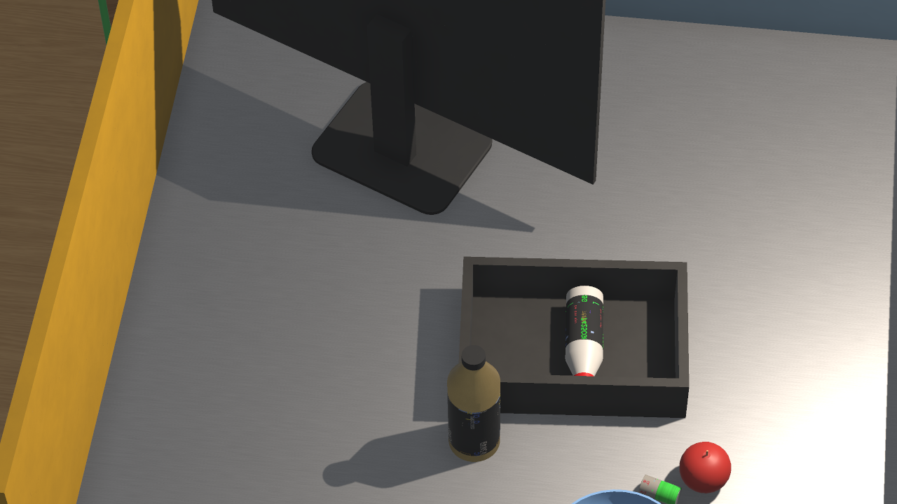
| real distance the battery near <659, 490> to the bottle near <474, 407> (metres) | 0.27 |
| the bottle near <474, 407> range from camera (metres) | 3.27 |
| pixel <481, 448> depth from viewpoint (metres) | 3.35 |
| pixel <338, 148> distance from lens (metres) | 3.67 |
